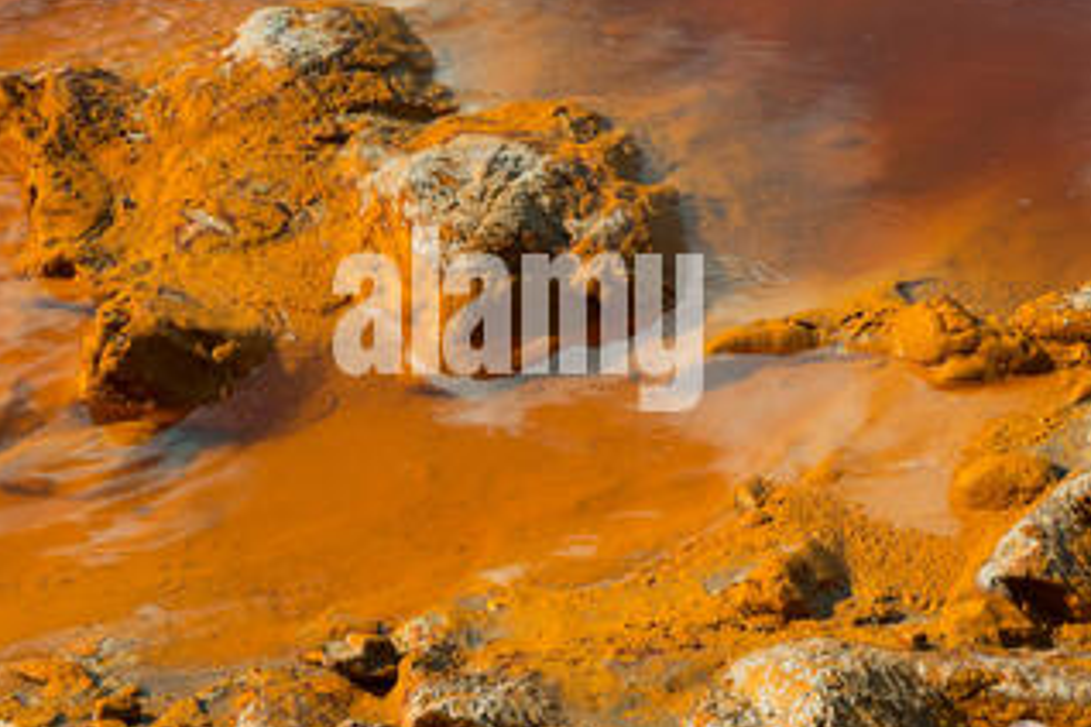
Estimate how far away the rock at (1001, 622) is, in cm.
243.8
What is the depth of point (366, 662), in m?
2.49
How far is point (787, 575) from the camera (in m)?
2.62
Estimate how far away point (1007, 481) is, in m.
2.87
